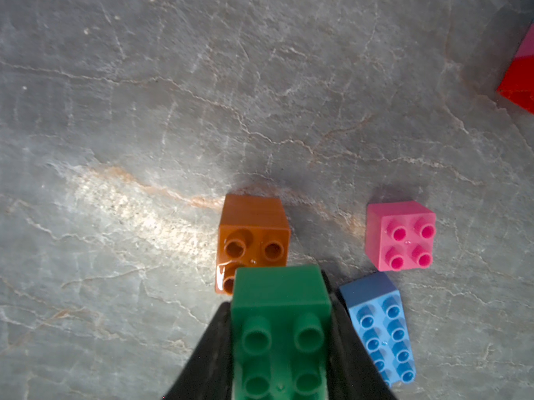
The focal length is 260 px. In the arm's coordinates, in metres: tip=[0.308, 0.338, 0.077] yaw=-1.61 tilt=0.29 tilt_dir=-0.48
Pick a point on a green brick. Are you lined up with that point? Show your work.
Green brick: at (280, 309)
Going straight down, the gripper lands at: (278, 320)
Offset right in the image ≈ -0.002 m
Offset up in the image ≈ 0.014 m
Image right, in the arm's axes = (cos(yaw), sin(yaw)) = (cos(-1.61), sin(-1.61)) = (-0.039, -0.999)
Image up, in the arm's axes = (-sin(yaw), cos(yaw)) = (0.999, -0.039)
Move = offset right × image right + offset up × image up = -0.002 × (-0.039, -0.999) + 0.014 × (0.999, -0.039) = (0.014, 0.001) m
Target = tip + move = (0.308, 0.338) + (0.014, 0.001) = (0.322, 0.339) m
Length of the move = √(0.014² + 0.001²) = 0.014 m
Lined up (within 0.02 m)? 0.014 < 0.02, so yes
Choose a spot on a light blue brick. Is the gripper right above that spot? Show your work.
Light blue brick: at (369, 295)
Going straight down, the gripper lands at: (278, 320)
Offset right in the image ≈ 0.061 m
Offset up in the image ≈ -0.031 m, after correcting for the viewing angle (in raw pixels, the point is above the landing spot)
Image right, in the arm's axes = (cos(yaw), sin(yaw)) = (cos(-1.61), sin(-1.61)) = (-0.039, -0.999)
Image up, in the arm's axes = (-sin(yaw), cos(yaw)) = (0.999, -0.039)
Move = offset right × image right + offset up × image up = 0.061 × (-0.039, -0.999) + (-0.031) × (0.999, -0.039) = (-0.033, -0.060) m
Target = tip + move = (0.308, 0.338) + (-0.033, -0.060) = (0.275, 0.278) m
Length of the move = √((-0.033)² + (-0.060)²) = 0.068 m
Lined up (within 0.02 m)? 0.068 ≥ 0.02, so no
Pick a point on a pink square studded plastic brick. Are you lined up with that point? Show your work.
Pink square studded plastic brick: at (401, 224)
Going straight down, the gripper lands at: (278, 320)
Offset right in the image ≈ 0.070 m
Offset up in the image ≈ 0.015 m
Image right, in the arm's axes = (cos(yaw), sin(yaw)) = (cos(-1.61), sin(-1.61)) = (-0.039, -0.999)
Image up, in the arm's axes = (-sin(yaw), cos(yaw)) = (0.999, -0.039)
Move = offset right × image right + offset up × image up = 0.070 × (-0.039, -0.999) + 0.015 × (0.999, -0.039) = (0.012, -0.071) m
Target = tip + move = (0.308, 0.338) + (0.012, -0.071) = (0.320, 0.267) m
Length of the move = √(0.012² + (-0.071)²) = 0.072 m
Lined up (within 0.02 m)? 0.072 ≥ 0.02, so no
